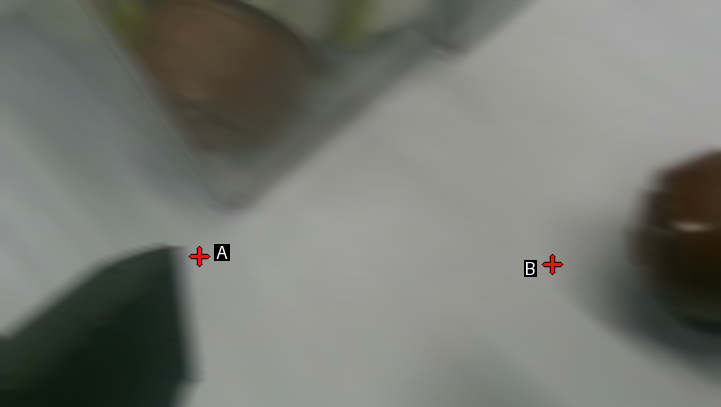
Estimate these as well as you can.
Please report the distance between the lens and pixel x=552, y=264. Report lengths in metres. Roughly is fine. 0.16 m
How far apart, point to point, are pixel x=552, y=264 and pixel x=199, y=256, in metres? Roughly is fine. 0.10 m
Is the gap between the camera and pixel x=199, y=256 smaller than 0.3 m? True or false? True
